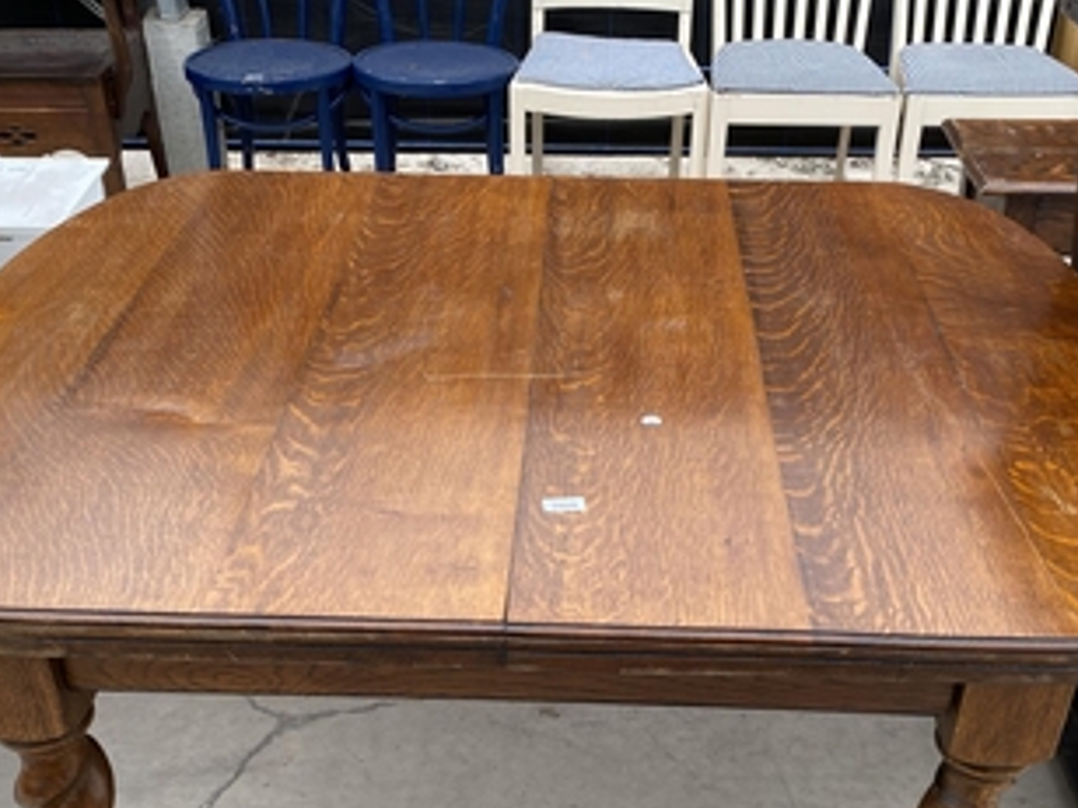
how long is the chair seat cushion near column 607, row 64 about 1.3 ft
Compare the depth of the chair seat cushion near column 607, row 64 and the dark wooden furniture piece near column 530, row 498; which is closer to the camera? the dark wooden furniture piece
